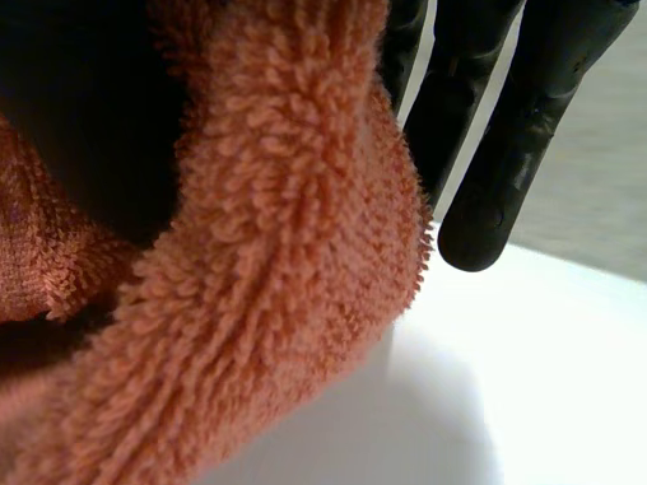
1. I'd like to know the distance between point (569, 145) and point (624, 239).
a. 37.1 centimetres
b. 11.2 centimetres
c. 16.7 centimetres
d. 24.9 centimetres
b. 11.2 centimetres
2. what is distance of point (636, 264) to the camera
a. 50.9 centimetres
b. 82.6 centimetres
a. 50.9 centimetres
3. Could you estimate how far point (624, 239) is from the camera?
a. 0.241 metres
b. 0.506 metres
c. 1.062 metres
b. 0.506 metres
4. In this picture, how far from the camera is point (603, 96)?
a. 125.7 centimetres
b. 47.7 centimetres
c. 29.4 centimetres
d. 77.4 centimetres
b. 47.7 centimetres
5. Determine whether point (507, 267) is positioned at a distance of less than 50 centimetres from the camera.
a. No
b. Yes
b. Yes
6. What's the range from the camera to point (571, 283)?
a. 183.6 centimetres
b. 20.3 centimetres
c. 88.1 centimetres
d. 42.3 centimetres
d. 42.3 centimetres
